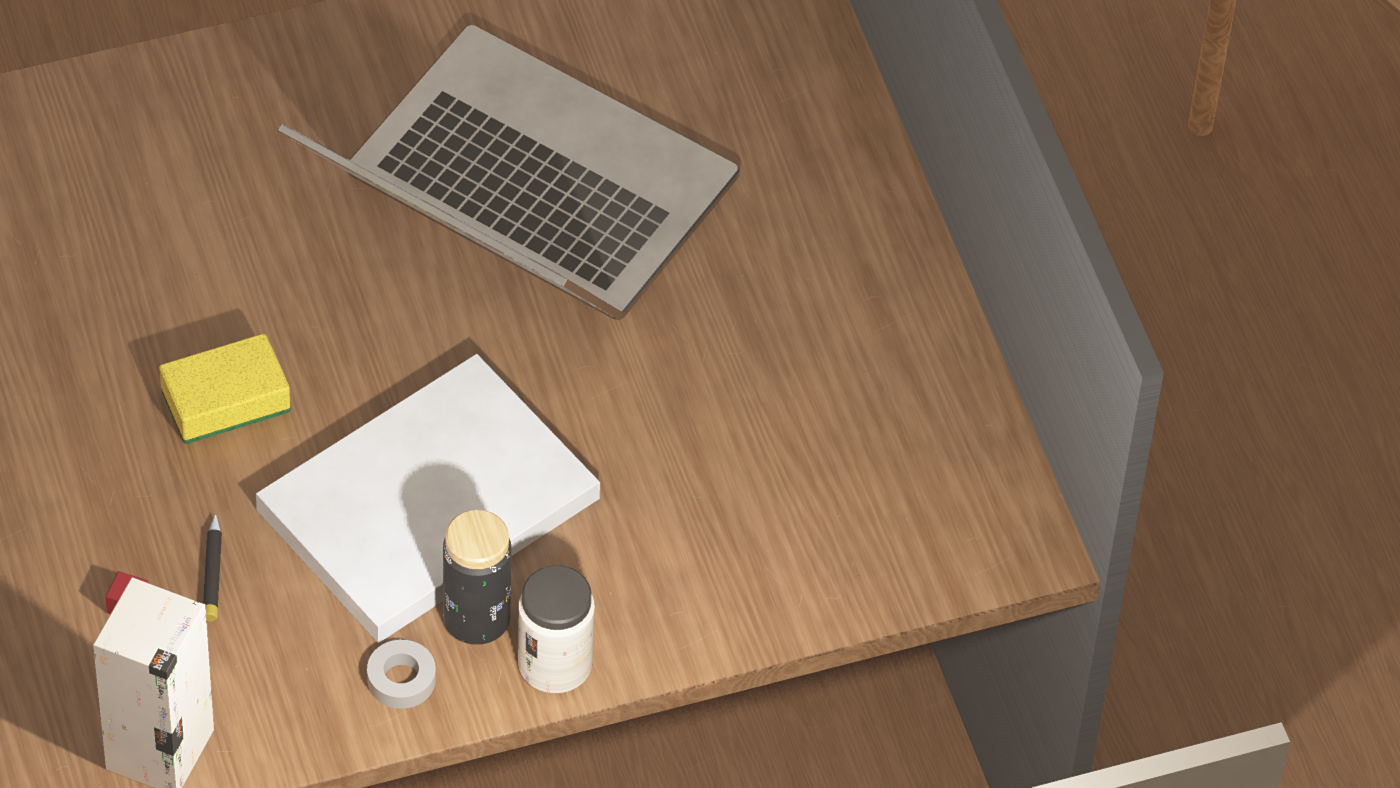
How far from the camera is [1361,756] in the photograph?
561.6cm

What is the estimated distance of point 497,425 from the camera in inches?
198.03

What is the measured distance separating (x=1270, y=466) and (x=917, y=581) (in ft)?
3.084

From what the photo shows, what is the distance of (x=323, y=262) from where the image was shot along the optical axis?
516.6cm

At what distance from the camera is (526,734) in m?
4.882

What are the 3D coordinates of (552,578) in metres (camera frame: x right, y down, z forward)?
(-0.131, 0.164, 4.827)

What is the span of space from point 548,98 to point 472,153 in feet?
0.330

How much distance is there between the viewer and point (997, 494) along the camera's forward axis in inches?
198.44

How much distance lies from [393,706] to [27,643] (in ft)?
1.108

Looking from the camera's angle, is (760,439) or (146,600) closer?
(146,600)

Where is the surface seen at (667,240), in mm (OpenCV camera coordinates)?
(-31, -146, 5181)

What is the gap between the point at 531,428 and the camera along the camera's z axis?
198.00 inches

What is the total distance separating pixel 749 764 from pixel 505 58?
0.799 metres

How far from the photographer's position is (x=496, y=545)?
15.814 feet

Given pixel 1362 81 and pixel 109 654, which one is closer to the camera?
pixel 109 654

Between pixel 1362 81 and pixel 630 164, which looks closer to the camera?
pixel 630 164

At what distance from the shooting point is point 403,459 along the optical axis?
16.418ft
